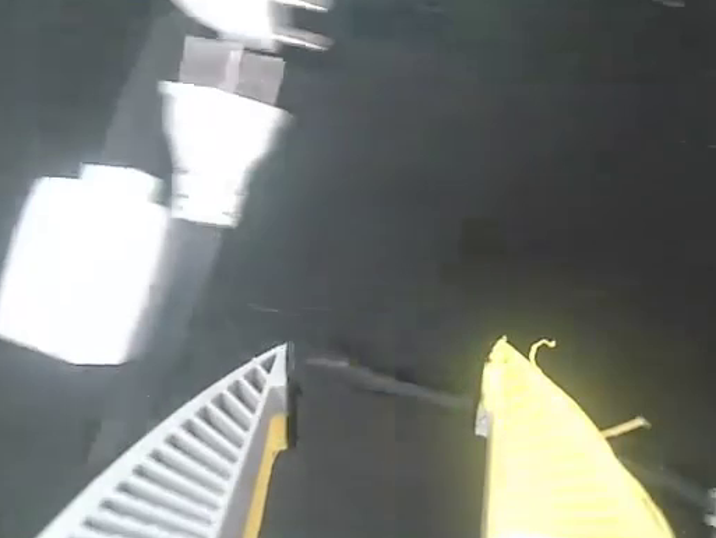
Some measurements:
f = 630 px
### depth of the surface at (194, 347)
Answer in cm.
19.6 centimetres

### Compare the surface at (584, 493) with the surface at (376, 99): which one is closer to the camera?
the surface at (584, 493)

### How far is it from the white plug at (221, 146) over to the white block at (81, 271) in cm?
5.2 centimetres

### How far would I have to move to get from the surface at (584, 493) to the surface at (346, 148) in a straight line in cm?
13.1 centimetres

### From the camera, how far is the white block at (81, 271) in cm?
17.7 centimetres

